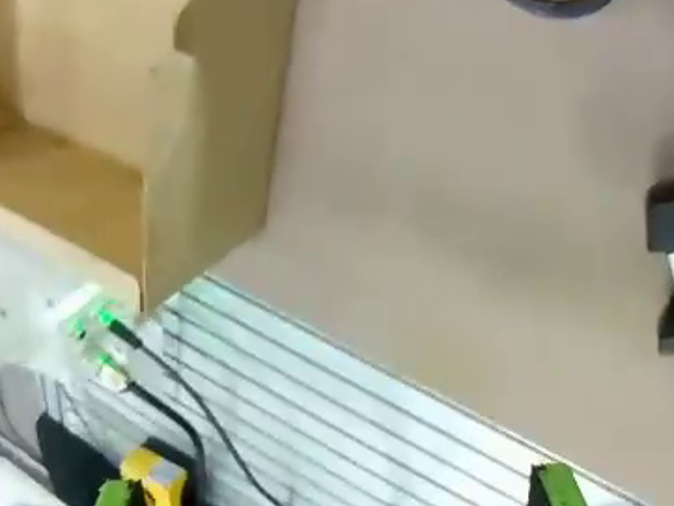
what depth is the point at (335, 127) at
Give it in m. 0.281 m from the camera.
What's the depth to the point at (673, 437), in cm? I'd say 26.1 cm.
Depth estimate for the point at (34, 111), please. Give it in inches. The camera is 14.2 in from the point at (34, 111).
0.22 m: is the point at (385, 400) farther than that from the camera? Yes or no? Yes.
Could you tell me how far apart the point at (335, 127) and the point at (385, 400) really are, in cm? Estimated: 30.8 cm.
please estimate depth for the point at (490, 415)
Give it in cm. Its depth is about 30.6 cm.
